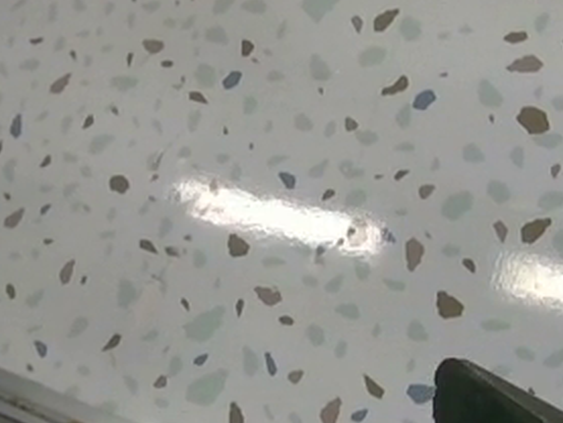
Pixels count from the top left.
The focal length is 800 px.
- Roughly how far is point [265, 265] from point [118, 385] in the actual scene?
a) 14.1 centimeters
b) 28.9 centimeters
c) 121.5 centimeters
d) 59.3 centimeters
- a)
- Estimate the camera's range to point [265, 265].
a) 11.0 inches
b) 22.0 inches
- b)
